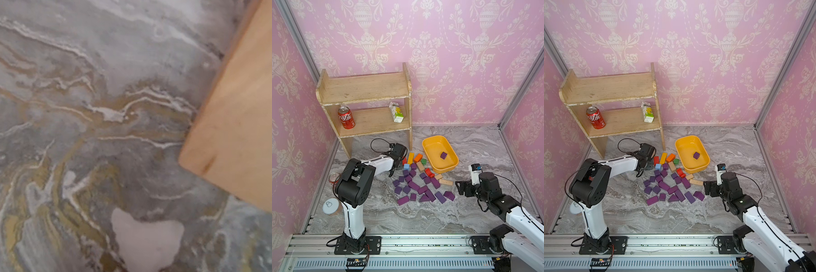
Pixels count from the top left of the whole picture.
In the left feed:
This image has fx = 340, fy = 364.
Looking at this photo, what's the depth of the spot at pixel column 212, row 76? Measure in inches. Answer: Around 4.1 in.
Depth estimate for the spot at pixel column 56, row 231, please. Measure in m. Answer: Approximately 0.104 m.
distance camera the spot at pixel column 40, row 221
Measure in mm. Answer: About 104 mm from the camera.
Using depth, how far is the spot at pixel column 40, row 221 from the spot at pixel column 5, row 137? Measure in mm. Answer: Approximately 26 mm.
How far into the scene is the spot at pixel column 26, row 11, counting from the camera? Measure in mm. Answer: Roughly 105 mm from the viewpoint.
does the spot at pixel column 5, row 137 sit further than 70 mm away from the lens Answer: Yes.
